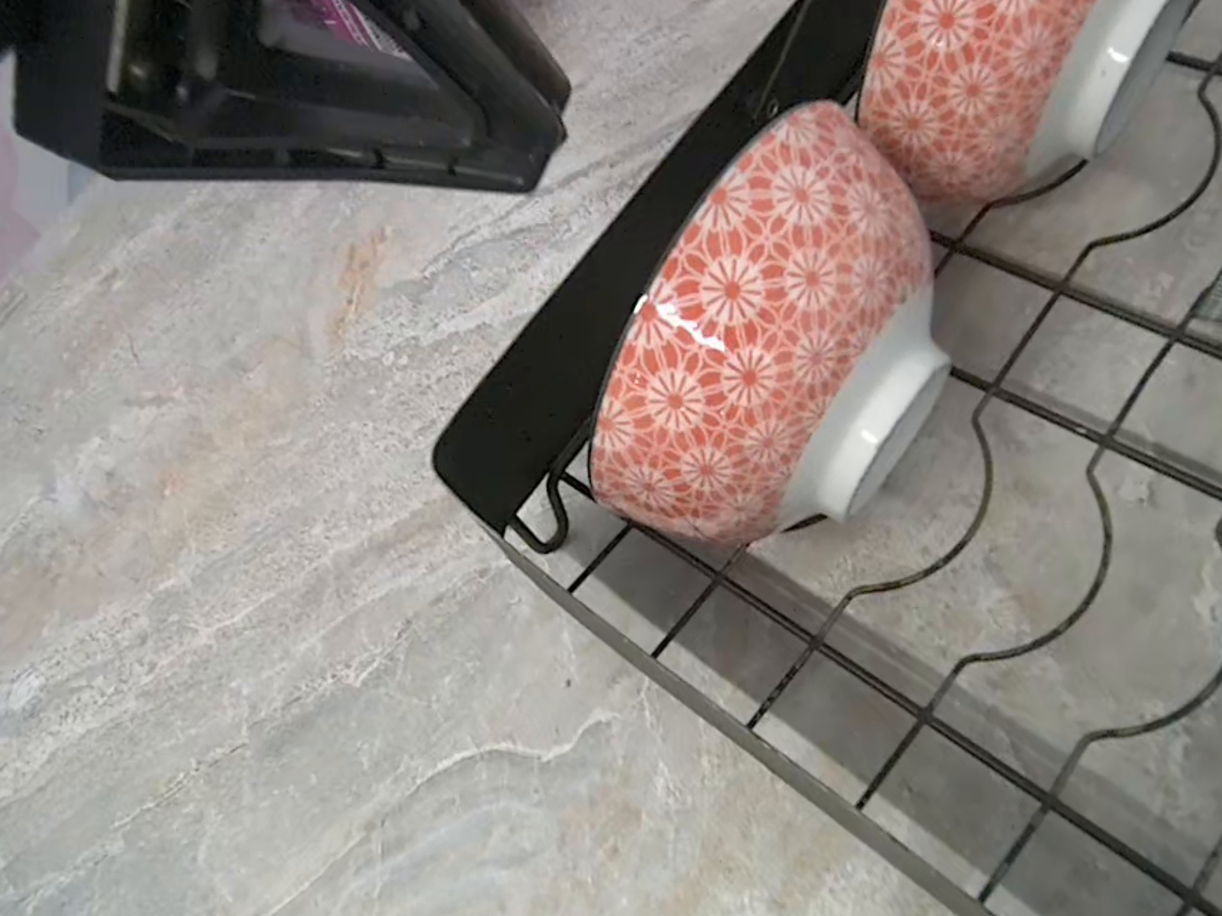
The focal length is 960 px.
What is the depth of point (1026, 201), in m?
0.327
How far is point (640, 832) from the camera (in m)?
0.293
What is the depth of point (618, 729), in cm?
30.7
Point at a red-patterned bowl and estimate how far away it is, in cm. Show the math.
Position in the image: (769, 391)
Opposite edges: (659, 270), (924, 418)
Apparent size = sqrt((924 - 659)**2 + (418 - 270)**2) = 304 px
Real size ~ 7.4 cm
Distance = focal length * real size / apparent size = 960 * 7.4 / 304 = 23.4 cm
